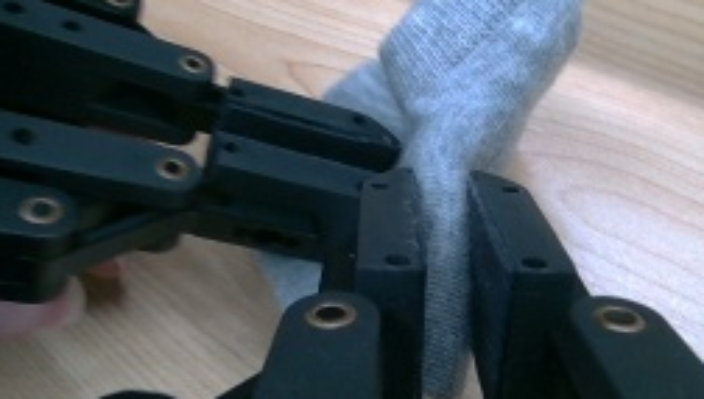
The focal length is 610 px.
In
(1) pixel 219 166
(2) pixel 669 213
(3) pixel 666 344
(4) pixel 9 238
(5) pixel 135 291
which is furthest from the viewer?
(5) pixel 135 291

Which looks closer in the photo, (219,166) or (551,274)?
(551,274)

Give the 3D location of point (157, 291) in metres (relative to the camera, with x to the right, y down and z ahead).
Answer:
(-0.049, 0.023, 0.157)

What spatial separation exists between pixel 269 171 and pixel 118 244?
0.093 ft

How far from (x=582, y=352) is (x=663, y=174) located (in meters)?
0.10

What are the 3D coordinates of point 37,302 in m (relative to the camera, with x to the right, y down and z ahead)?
(-0.050, 0.016, 0.100)

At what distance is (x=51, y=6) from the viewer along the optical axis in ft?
0.40

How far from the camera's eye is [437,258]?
0.09 meters

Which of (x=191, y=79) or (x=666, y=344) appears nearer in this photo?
(x=666, y=344)

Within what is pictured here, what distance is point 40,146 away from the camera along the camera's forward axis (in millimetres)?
97

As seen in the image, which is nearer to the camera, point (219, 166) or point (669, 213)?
point (219, 166)

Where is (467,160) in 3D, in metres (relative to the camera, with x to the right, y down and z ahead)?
(0.019, -0.006, 0.097)

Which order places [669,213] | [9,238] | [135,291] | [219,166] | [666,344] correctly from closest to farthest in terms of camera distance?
[666,344], [9,238], [219,166], [669,213], [135,291]

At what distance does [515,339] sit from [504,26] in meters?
0.05

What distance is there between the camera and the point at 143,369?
0.15 m

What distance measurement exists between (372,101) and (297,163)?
23 millimetres

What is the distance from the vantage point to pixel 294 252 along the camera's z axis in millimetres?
122

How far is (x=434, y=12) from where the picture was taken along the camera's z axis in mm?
101

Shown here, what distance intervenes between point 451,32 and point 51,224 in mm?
68

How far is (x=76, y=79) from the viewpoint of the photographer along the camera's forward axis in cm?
12.4

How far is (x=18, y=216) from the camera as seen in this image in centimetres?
9.0

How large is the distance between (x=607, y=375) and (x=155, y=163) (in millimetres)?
78

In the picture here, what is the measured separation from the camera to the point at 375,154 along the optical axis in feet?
0.43
